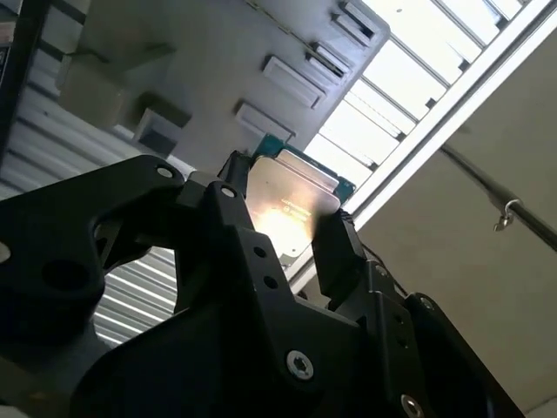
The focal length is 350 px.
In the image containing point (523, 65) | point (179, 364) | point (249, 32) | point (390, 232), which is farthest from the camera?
point (390, 232)

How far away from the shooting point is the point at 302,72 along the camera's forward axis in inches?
11.94

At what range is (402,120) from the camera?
1.093 feet

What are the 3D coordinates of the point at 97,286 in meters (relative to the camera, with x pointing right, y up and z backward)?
(-0.033, -0.014, -0.063)

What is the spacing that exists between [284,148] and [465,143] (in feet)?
4.291

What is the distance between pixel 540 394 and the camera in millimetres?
2024

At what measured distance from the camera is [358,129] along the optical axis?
0.338m

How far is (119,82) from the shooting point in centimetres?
18.2

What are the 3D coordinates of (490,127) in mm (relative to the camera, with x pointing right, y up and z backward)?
(752, 286, -1206)

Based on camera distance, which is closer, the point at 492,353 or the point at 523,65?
the point at 523,65

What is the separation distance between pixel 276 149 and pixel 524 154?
4.767ft

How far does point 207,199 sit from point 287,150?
0.044m

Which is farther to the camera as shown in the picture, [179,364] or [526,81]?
[526,81]

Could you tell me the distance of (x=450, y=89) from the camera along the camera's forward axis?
0.317 m

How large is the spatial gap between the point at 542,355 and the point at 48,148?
7.820ft

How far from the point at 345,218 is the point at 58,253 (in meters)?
0.108

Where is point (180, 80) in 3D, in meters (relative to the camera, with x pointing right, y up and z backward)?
(-0.087, 0.115, -0.307)

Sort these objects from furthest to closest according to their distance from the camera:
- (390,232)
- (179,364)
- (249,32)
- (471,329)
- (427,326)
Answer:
(471,329) → (390,232) → (249,32) → (427,326) → (179,364)

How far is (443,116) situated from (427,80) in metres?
0.039

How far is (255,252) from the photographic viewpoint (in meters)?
0.084

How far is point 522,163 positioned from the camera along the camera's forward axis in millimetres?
1271

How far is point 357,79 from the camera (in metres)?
0.305

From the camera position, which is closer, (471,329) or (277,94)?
(277,94)
